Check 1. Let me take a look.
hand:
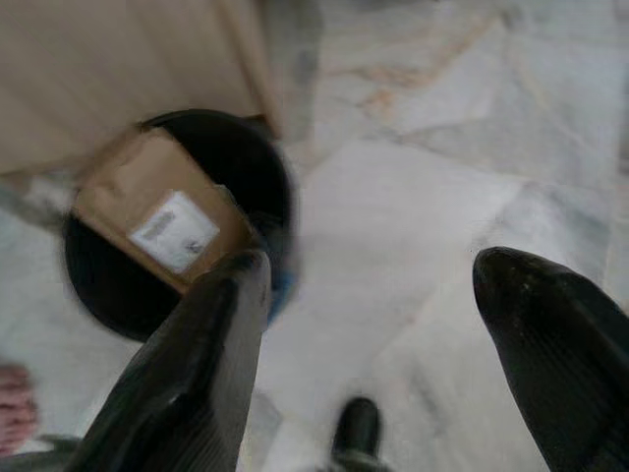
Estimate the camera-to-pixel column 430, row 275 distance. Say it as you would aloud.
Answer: Twenty-seven inches.
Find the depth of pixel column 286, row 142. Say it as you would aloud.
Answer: Thirty-two inches.
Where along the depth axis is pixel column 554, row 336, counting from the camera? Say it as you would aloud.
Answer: Three inches.
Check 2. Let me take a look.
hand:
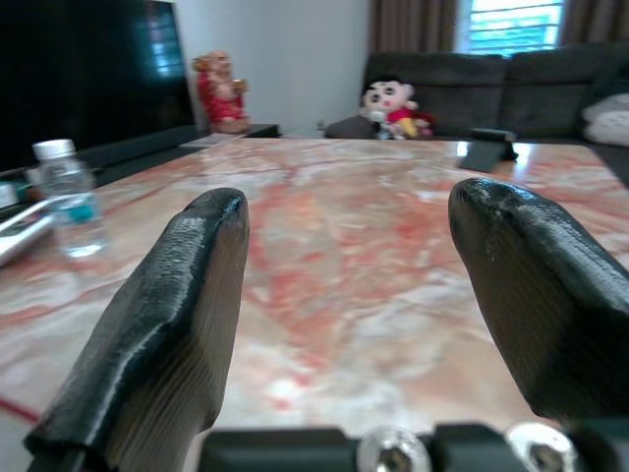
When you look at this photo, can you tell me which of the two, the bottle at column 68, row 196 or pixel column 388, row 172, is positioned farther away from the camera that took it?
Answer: Pixel column 388, row 172.
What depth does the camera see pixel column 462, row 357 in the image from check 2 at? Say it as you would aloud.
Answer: Eleven inches.
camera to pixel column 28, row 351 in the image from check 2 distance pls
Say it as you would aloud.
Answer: Thirteen inches.
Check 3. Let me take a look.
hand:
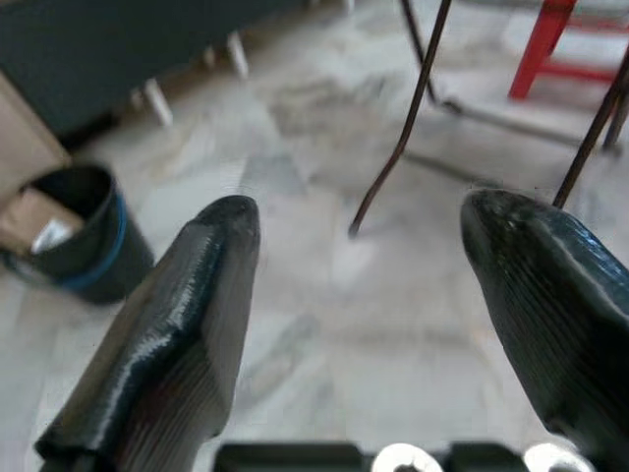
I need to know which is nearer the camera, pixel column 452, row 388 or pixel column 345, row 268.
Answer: Pixel column 452, row 388.
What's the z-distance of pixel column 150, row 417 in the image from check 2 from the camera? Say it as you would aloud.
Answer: Two inches.
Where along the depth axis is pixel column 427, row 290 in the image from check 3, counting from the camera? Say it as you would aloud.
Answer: Thirty-eight inches.
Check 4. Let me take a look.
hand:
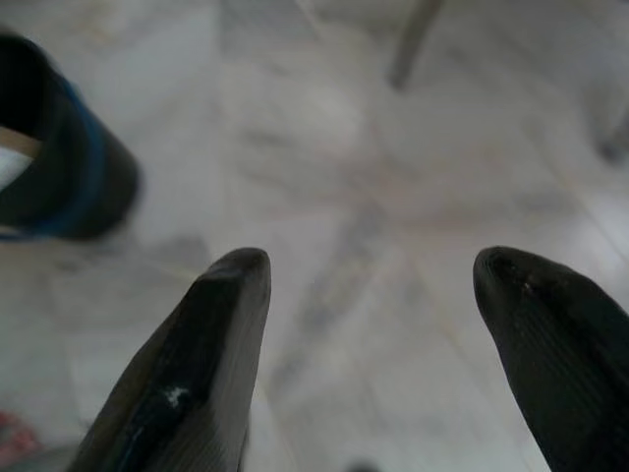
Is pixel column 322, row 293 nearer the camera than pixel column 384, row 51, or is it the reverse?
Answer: Pixel column 322, row 293.
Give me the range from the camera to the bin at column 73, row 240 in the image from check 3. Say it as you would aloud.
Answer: Thirty-four inches.
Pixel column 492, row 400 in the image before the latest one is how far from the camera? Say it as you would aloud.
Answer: Thirty-two inches.
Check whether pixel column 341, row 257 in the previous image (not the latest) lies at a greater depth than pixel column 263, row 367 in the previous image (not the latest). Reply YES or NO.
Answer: YES.
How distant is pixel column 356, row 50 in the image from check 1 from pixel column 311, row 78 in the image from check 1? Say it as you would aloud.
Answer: Four inches.
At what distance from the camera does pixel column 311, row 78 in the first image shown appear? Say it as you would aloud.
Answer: Thirty-three inches.
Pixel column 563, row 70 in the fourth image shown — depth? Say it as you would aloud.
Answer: Thirty-four inches.
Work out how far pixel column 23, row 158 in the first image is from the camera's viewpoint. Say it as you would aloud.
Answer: Thirty-two inches.
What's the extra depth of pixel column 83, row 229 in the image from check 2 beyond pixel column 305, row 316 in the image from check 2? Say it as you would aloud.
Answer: Five inches.
